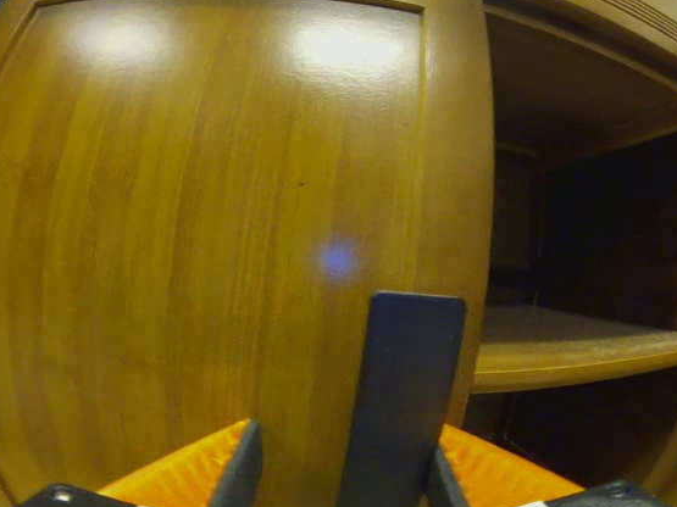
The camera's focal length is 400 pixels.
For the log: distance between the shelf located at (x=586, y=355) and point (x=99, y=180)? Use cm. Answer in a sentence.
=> distance from the shelf located at (x=586, y=355) to point (x=99, y=180) is roughly 26.9 cm
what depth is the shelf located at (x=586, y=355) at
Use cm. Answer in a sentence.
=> The estimated depth of the shelf located at (x=586, y=355) from the camera is 19.5 cm.
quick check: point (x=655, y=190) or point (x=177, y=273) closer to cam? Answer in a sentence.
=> Of point (x=655, y=190) and point (x=177, y=273), the lower depth value goes to point (x=177, y=273).
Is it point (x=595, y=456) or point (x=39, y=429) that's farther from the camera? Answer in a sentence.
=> Between point (x=595, y=456) and point (x=39, y=429), the more distant from the lens is point (x=595, y=456).
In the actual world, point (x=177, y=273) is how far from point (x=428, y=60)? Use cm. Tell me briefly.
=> Straight-line distance, point (x=177, y=273) to point (x=428, y=60): 13.7 cm.
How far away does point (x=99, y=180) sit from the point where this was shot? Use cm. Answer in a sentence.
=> Point (x=99, y=180) lies at roughly 12.4 cm from the camera.
